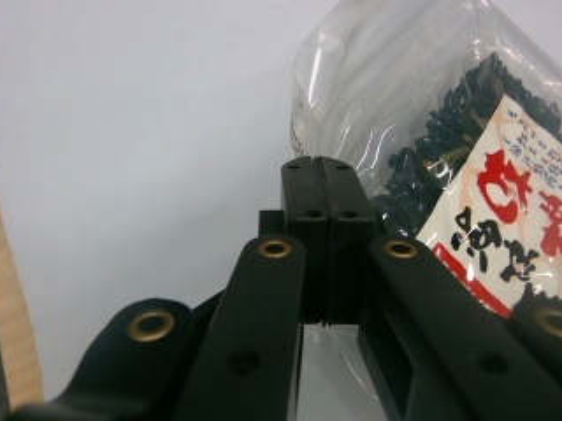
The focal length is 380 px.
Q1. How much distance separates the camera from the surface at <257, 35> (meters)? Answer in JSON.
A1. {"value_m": 0.240}

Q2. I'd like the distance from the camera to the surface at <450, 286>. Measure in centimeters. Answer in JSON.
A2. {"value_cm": 6.7}

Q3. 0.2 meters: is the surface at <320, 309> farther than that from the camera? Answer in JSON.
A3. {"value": false}

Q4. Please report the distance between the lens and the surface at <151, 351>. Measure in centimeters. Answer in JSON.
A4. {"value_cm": 5.5}

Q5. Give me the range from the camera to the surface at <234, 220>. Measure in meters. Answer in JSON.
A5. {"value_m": 0.180}

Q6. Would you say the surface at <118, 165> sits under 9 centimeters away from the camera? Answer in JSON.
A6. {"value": false}

